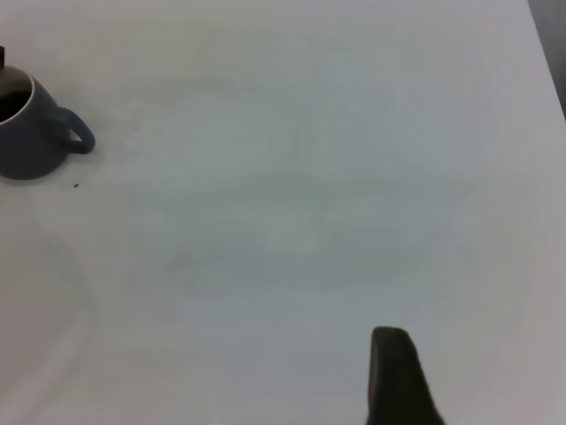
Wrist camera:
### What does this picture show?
It shows a dark mug at the left edge of a pale, mostly empty surface, with a dark finger-like shape coming in from the bottom.

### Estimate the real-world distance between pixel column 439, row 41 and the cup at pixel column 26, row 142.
48.9 centimetres

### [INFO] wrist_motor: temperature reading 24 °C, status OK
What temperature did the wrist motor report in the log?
The wrist motor reported 24 °C.

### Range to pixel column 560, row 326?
48.5 centimetres

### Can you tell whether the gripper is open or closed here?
No, only one dark tip is clearly visible.

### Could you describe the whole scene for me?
The view looks down on a mostly bare, pale surface with soft reflections on it. A dark grey mug with a handle sits at the upper left, partly cut off by the edge of the photo. A dark finger-like shape, probably part of the gripper, pokes in from the bottom.

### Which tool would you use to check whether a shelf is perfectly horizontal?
A spirit level.

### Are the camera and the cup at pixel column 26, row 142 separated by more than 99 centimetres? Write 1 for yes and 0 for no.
0

